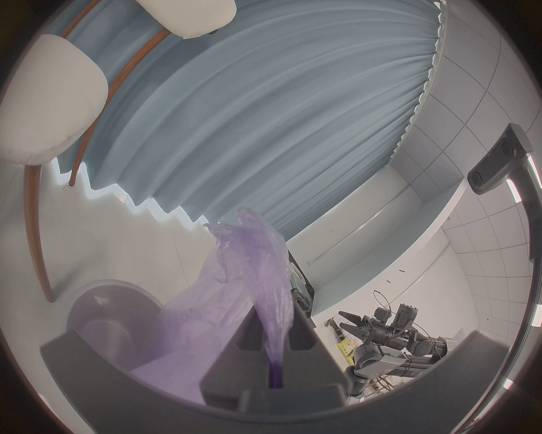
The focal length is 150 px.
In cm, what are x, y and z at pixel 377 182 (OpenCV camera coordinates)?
(204.0, -67.3, 238.6)

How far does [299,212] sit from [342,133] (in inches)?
42.41

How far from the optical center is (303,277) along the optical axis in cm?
240.0

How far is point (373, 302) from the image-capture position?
1.883 m

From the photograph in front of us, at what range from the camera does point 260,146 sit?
2.514 ft

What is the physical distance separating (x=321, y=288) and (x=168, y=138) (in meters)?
2.701

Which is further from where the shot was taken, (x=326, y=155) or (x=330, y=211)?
(x=330, y=211)

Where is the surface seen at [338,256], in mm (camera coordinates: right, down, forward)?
(1230, 704, 2456)

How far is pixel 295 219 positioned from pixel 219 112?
170.8 cm

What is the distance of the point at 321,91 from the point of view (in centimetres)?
55.7

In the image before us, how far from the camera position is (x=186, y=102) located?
0.406 m

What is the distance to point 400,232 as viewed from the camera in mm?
1927

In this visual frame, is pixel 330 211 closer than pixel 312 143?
No

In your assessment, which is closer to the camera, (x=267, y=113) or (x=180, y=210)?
(x=267, y=113)

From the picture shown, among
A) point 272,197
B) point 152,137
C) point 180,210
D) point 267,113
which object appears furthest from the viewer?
point 272,197

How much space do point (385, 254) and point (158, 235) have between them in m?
2.435

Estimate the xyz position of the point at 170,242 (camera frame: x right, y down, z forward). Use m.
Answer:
(-0.506, 0.125, 0.644)

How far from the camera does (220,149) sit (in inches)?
24.11

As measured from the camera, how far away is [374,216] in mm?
2336

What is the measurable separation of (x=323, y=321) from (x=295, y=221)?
4.369 feet

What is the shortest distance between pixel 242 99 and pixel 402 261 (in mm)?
2055

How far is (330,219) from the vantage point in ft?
8.629

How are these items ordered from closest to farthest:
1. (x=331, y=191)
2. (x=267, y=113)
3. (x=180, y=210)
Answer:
(x=267, y=113) → (x=180, y=210) → (x=331, y=191)
